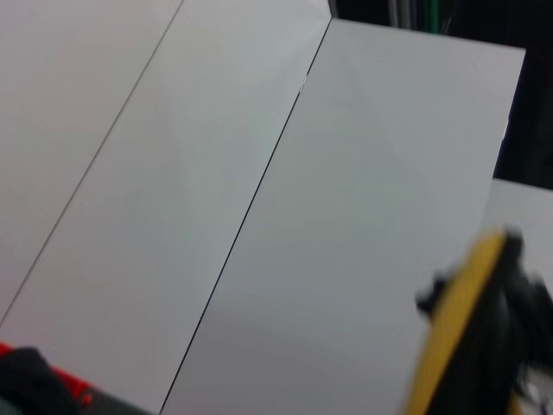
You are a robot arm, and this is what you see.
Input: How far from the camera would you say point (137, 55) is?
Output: about 59.1 centimetres
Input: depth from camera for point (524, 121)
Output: about 319.8 centimetres
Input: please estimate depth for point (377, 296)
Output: about 81.8 centimetres
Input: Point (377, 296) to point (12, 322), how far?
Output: about 51.2 centimetres
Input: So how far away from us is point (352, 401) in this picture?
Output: about 76.7 centimetres
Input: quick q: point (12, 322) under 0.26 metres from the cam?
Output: no
